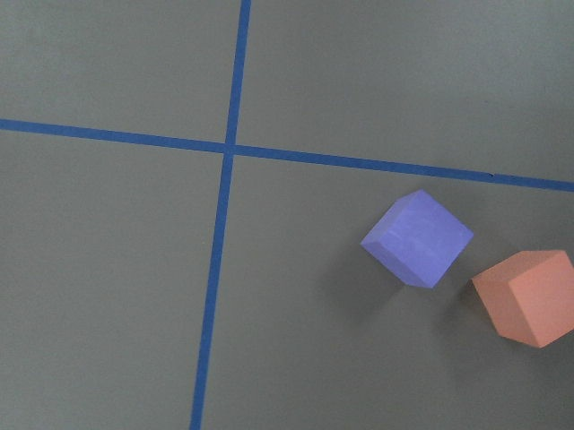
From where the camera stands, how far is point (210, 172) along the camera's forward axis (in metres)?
0.398

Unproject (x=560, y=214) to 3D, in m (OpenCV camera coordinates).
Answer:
(0.279, -0.002, 0.424)

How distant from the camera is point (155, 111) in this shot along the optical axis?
40.0cm

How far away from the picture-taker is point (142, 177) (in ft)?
1.288

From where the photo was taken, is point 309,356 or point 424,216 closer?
point 424,216

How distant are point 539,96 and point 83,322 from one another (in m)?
0.503

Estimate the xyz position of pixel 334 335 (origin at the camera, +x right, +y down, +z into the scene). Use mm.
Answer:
(45, 112, 393)

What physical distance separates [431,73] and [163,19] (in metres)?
0.275

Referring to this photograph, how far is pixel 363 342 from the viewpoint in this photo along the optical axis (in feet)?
1.294

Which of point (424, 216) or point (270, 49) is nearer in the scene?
point (424, 216)

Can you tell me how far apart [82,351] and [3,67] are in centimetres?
27.8

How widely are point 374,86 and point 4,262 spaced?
1.272 feet

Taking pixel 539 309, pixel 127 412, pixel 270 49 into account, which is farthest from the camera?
pixel 270 49

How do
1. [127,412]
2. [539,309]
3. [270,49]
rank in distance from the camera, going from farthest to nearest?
[270,49]
[127,412]
[539,309]

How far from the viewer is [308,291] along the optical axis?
0.395m

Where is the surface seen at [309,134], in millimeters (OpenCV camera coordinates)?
(23, -81, 410)

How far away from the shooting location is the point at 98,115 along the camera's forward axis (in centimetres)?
39.6

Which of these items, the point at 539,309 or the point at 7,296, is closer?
the point at 539,309

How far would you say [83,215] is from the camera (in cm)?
38.5

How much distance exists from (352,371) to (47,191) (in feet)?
1.082

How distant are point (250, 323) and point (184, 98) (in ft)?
0.737

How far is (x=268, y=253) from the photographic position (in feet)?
1.297

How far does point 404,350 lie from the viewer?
39.7 centimetres
